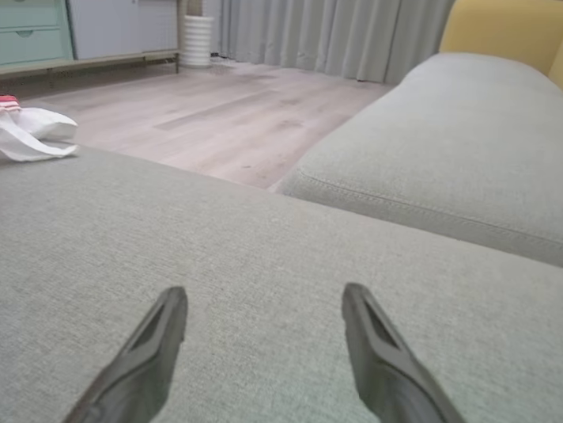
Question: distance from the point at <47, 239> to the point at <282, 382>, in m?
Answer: 0.169

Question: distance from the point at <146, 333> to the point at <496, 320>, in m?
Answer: 0.188

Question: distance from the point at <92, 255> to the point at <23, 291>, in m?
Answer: 0.041

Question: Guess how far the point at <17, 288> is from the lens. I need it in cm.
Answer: 18.2

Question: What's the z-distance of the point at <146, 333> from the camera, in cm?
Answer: 8.5

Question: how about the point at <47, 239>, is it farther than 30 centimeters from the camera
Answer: No.

